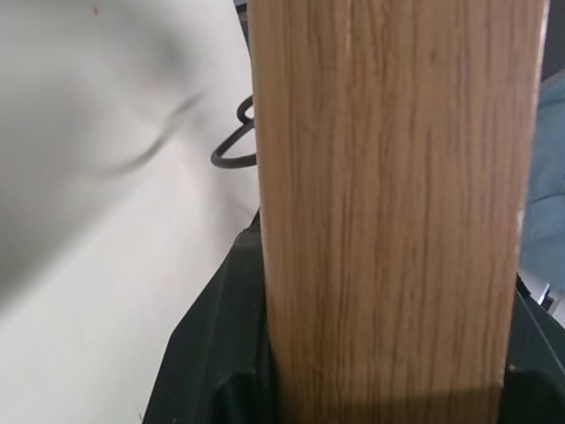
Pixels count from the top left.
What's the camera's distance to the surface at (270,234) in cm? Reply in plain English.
That's 6.1 cm.

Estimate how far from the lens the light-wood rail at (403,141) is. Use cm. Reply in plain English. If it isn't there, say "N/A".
About 5.5 cm from the camera.

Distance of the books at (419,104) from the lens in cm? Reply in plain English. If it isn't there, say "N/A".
N/A

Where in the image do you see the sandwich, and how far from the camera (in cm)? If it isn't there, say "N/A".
N/A

